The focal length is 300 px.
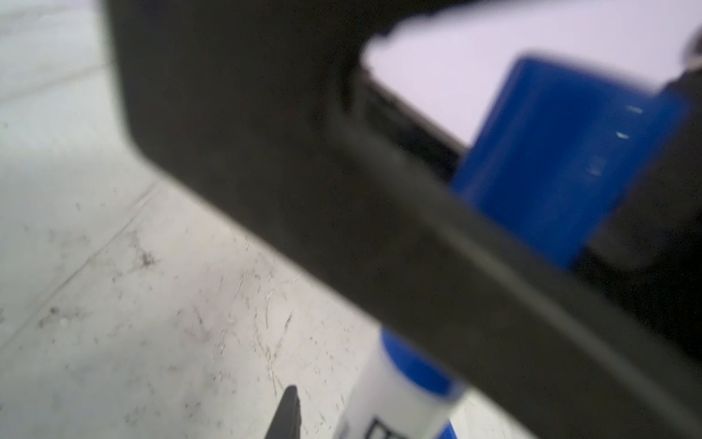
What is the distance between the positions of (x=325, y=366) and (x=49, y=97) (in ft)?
0.79

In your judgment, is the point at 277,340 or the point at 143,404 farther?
the point at 277,340

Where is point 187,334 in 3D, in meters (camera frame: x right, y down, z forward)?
(-0.082, 0.054, 0.148)

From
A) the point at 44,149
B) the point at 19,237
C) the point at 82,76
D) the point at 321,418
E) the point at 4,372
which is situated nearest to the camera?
the point at 321,418

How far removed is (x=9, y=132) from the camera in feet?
0.53

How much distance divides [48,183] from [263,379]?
0.15 m

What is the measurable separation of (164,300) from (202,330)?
0.079 ft

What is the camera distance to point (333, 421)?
0.245 ft

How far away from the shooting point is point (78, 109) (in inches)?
7.84

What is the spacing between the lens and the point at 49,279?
13.0cm

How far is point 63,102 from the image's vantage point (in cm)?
19.6

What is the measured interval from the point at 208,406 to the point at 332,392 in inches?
3.33

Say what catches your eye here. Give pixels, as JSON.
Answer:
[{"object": "pen cap", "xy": [564, 163]}]

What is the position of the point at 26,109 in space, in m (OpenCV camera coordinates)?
(-0.198, -0.063, 0.177)

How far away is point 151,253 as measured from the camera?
0.17 metres

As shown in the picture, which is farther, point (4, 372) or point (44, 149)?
point (44, 149)

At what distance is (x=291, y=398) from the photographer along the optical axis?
7.5cm

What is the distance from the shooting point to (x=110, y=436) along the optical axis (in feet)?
0.36
